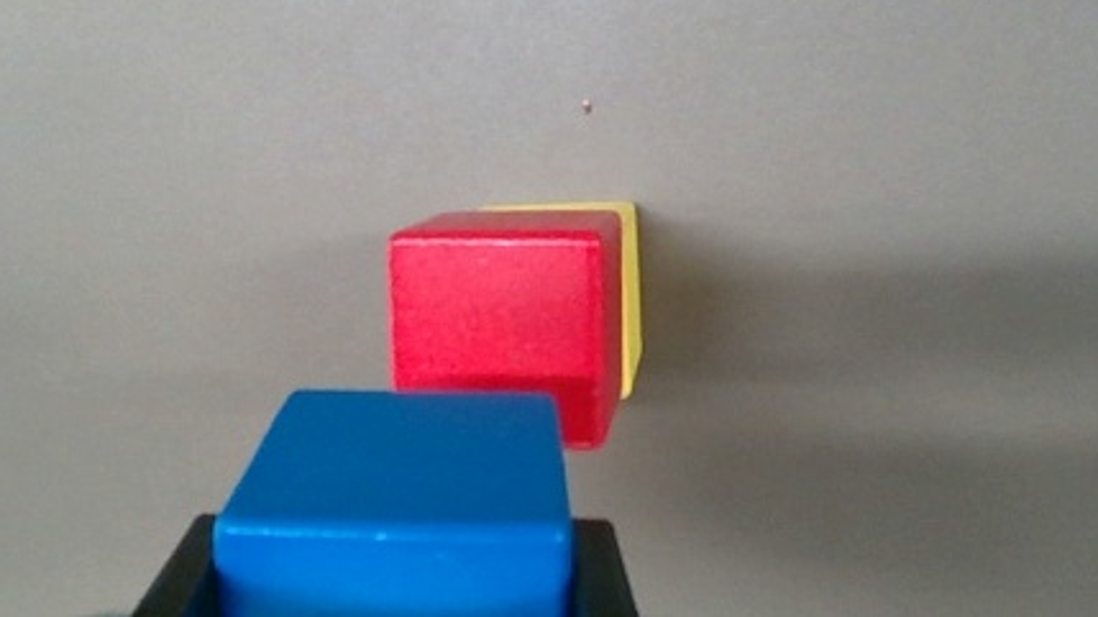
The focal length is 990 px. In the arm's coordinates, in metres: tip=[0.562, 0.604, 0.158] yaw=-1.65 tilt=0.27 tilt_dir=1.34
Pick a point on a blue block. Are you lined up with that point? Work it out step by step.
Blue block: at (392, 541)
Going straight down, the gripper lands at: (409, 574)
Gap right in the picture ≈ 0.006 m
Gap up in the picture ≈ 0.017 m
Picture right, in the arm's axes = (cos(yaw), sin(yaw)) = (cos(-1.65), sin(-1.65)) = (-0.079, -0.997)
Picture up, in the arm's axes = (-sin(yaw), cos(yaw)) = (0.997, -0.079)
Move = gap right · picture right + gap up · picture up = 0.006 · (-0.079, -0.997) + 0.017 · (0.997, -0.079) = (0.016, -0.007) m
Goal = tip + move = (0.562, 0.604) + (0.016, -0.007) = (0.578, 0.597) m
Length of the move = √(0.016² + (-0.007)²) = 0.017 m
Lined up (within 0.02 m)? 0.017 < 0.02, so yes
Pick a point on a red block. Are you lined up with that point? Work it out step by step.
Red block: at (505, 298)
Going straight down, the gripper lands at: (409, 574)
Gap right in the picture ≈ 0.003 m
Gap up in the picture ≈ 0.037 m
Picture right, in the arm's axes = (cos(yaw), sin(yaw)) = (cos(-1.65), sin(-1.65)) = (-0.079, -0.997)
Picture up, in the arm's axes = (-sin(yaw), cos(yaw)) = (0.997, -0.079)
Move = gap right · picture right + gap up · picture up = 0.003 · (-0.079, -0.997) + 0.037 · (0.997, -0.079) = (0.037, -0.006) m
Goal = tip + move = (0.562, 0.604) + (0.037, -0.006) = (0.599, 0.598) m
Length of the move = √(0.037² + (-0.006)²) = 0.037 m
Lined up (within 0.02 m)? 0.037 ≥ 0.02, so no
